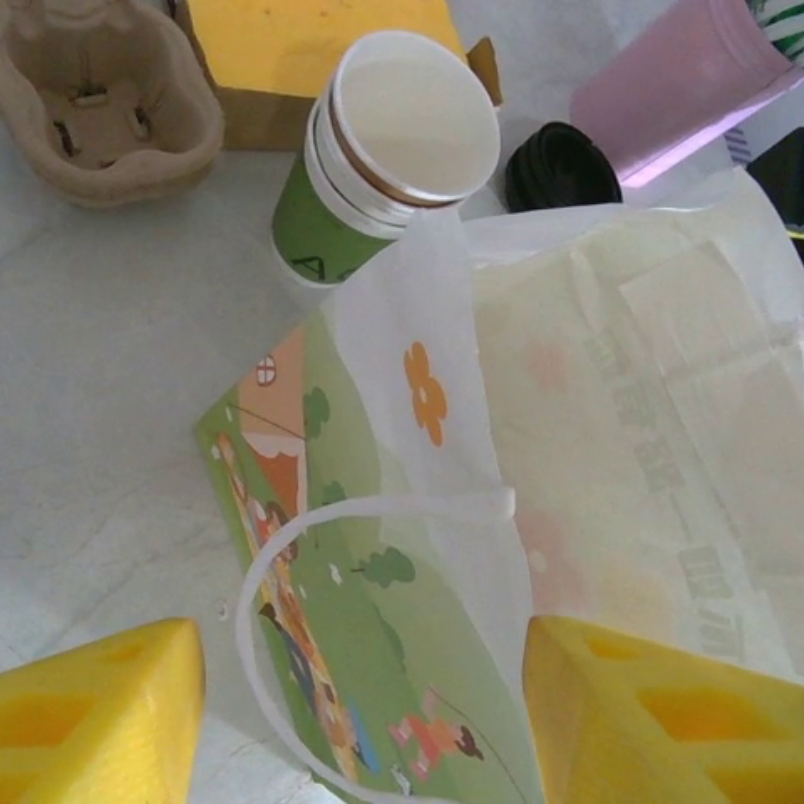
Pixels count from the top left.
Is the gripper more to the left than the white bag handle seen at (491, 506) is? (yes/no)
Yes
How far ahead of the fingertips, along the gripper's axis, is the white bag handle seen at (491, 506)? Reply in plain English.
The white bag handle seen at (491, 506): 4.7 centimetres.
